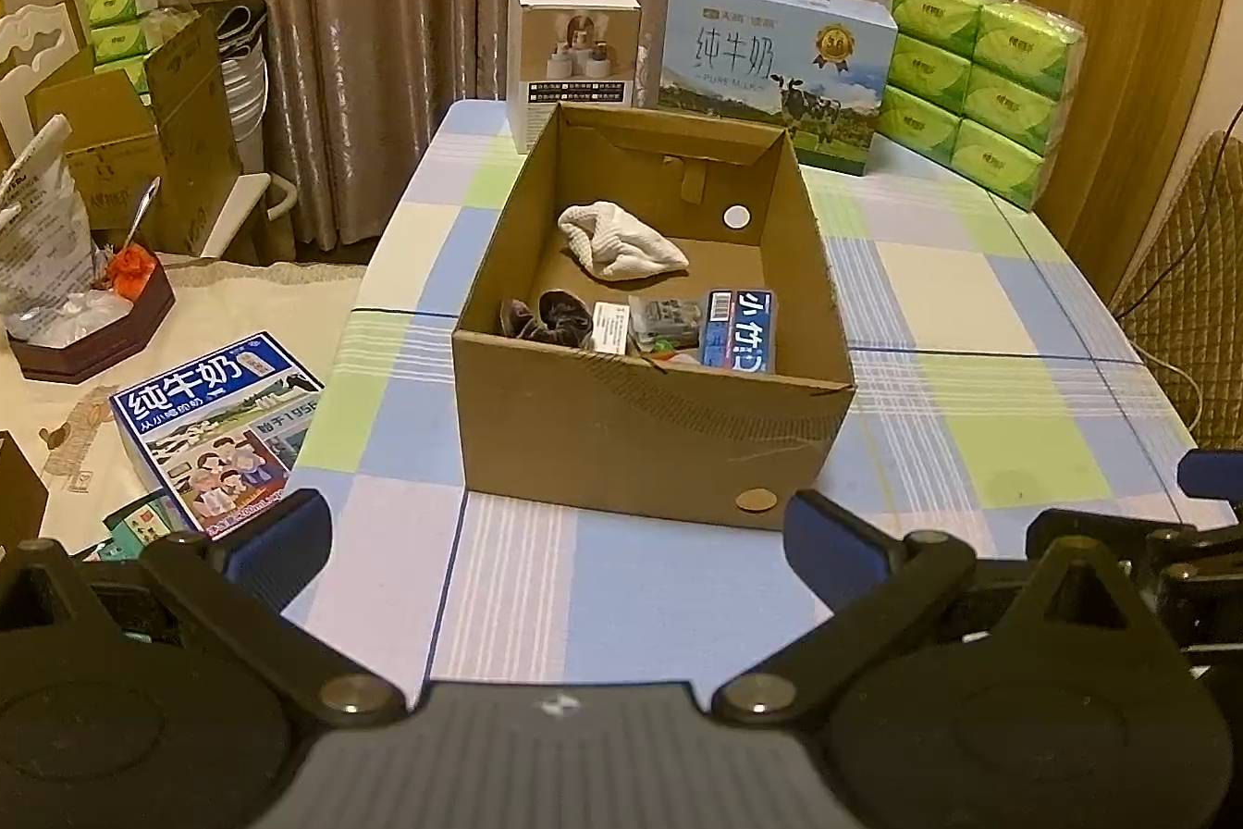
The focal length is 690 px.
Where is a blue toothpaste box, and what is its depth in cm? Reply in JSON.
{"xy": [738, 330], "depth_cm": 49.2}
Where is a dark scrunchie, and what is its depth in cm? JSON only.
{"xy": [551, 315], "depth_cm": 47.5}
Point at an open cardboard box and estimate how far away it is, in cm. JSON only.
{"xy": [653, 444], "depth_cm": 37.7}
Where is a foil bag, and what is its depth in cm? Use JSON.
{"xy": [24, 241], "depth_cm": 85.1}
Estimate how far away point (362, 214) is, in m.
1.911
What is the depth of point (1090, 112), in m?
0.824
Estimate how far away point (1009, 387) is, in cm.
52.2
